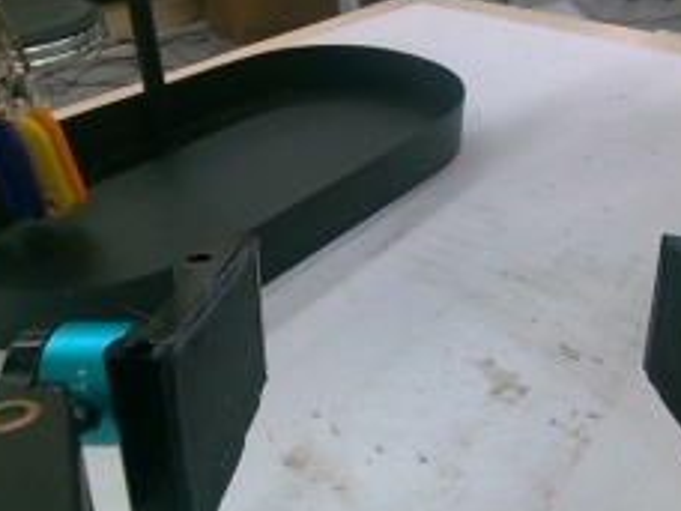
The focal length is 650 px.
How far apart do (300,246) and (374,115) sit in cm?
16.7

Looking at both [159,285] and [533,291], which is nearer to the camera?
[159,285]

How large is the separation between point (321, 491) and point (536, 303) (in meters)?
0.119

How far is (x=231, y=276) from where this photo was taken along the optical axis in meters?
0.097

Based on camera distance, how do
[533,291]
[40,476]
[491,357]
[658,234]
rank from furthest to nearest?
[658,234]
[533,291]
[491,357]
[40,476]

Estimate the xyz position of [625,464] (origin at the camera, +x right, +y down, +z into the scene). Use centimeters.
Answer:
(8.9, 6.5, 19.2)

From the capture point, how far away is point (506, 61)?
50.2cm

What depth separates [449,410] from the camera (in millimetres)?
214

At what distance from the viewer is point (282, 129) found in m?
0.405

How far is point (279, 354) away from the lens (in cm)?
24.2

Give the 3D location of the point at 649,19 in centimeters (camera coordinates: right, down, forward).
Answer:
(134.4, -102.7, 272.3)

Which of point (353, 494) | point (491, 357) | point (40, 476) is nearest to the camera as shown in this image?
point (40, 476)

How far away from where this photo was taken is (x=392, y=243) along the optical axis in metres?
0.298

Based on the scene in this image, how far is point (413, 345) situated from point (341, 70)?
0.840 ft

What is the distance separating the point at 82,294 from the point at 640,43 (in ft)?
1.773

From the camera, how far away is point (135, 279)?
0.773 ft

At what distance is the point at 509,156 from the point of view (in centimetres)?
36.5

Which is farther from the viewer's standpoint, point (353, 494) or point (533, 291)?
point (533, 291)

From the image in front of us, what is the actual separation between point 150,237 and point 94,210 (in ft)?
0.140

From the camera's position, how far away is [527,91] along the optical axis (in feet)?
1.464

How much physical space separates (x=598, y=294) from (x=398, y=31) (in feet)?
1.255

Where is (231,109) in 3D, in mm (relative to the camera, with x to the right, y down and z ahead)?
(-68, -93, 422)

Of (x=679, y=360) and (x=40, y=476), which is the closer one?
(x=40, y=476)
